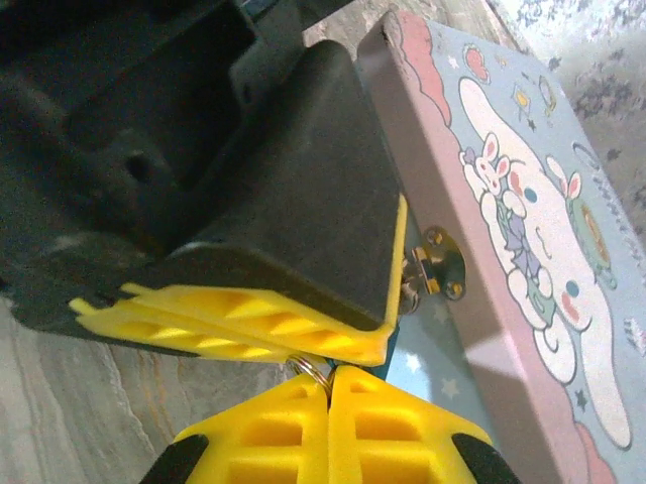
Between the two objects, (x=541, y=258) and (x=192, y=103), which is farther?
(x=541, y=258)

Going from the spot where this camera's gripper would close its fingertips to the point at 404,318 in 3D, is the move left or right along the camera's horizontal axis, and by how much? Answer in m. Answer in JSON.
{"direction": "right", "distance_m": 0.026}

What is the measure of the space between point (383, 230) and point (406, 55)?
0.081 m

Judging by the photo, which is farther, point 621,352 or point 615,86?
point 615,86

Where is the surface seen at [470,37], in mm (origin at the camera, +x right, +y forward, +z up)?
(59, 157, 82)

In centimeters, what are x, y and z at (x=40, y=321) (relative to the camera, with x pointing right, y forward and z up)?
(-4.8, 6.6, -1.3)

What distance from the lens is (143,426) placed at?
115 millimetres

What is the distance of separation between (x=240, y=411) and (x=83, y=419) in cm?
6.4

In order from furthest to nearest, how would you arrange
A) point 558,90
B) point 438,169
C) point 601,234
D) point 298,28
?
point 558,90 → point 601,234 → point 438,169 → point 298,28

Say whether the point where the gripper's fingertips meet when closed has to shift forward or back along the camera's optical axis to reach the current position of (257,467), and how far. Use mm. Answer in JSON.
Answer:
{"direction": "back", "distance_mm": 34}

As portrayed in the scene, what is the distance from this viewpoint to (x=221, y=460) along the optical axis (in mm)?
58

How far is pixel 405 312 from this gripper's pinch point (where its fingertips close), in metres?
0.043

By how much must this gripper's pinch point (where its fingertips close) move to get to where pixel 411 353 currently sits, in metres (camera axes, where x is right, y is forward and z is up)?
(0.028, 0.039, -0.002)

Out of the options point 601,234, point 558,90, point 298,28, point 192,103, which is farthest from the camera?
point 558,90

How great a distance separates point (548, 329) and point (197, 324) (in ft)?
0.329

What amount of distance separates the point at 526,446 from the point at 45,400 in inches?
5.06

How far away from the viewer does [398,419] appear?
7.2 cm

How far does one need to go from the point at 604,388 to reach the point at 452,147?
0.285 ft

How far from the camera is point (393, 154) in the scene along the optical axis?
0.126 meters

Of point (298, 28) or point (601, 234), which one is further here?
point (601, 234)

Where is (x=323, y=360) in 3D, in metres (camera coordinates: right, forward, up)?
(0.000, 0.090, -0.027)

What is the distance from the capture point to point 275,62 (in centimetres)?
6.3

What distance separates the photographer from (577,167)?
0.170 meters

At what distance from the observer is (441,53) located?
13.8cm

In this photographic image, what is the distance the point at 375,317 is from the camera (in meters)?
0.061

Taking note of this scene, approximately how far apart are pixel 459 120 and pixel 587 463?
10.5 centimetres

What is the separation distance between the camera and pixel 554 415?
4.06 inches
